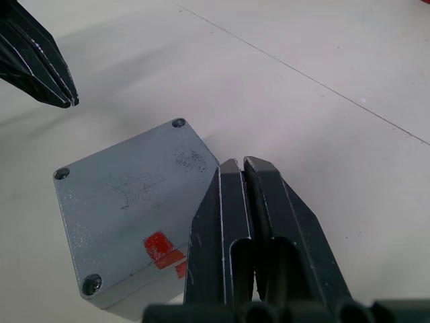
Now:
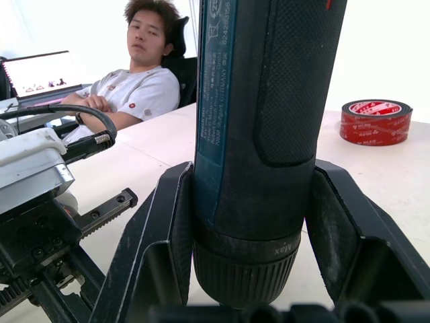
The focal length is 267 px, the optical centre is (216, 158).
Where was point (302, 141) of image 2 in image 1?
moved
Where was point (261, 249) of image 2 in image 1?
moved
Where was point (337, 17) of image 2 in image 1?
moved
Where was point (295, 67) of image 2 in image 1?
moved
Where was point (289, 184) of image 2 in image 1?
moved
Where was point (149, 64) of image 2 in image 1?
out of view
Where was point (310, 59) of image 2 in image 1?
moved
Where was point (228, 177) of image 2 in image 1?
moved
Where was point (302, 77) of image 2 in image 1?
moved
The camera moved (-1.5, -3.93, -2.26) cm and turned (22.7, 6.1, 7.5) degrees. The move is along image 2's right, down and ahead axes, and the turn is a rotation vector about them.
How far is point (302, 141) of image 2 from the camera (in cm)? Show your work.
Same point in image 1: it moved, so can't triangulate
Depth: about 6.8 cm
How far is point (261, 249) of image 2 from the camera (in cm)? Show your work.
Same point in image 1: it moved, so can't triangulate
Depth: about 7.6 cm
